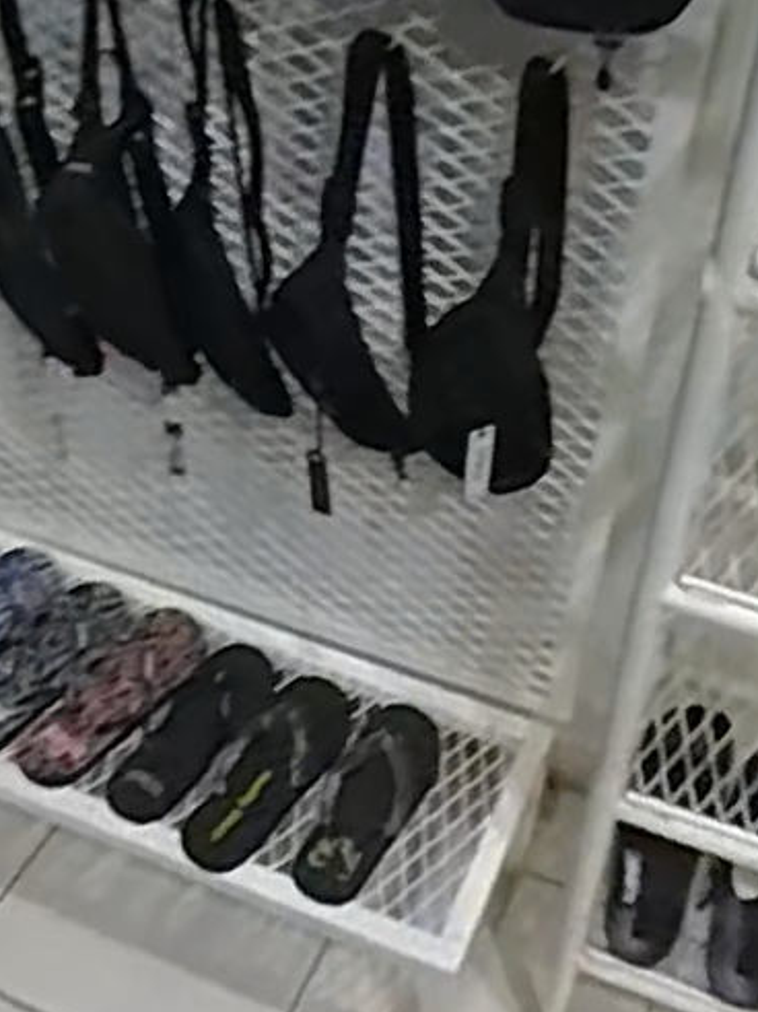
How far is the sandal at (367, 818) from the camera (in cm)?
134.6
